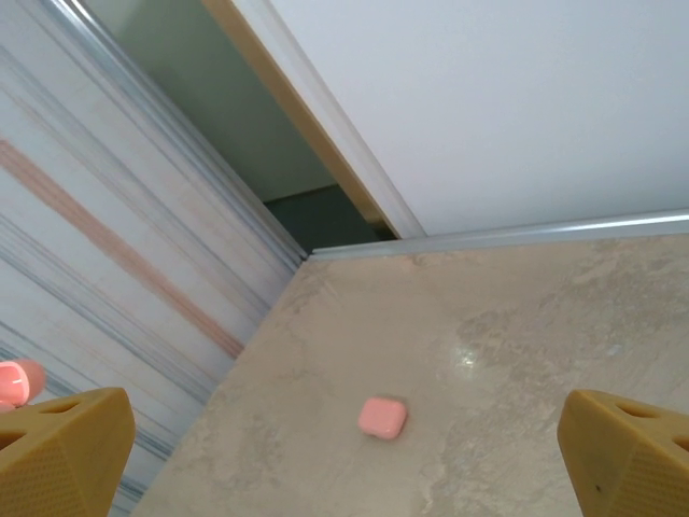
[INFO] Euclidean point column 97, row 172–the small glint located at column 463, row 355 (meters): 0.673
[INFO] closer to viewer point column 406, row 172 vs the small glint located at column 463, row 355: small glint located at column 463, row 355
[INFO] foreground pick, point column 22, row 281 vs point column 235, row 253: point column 22, row 281
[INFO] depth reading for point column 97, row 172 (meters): 0.737
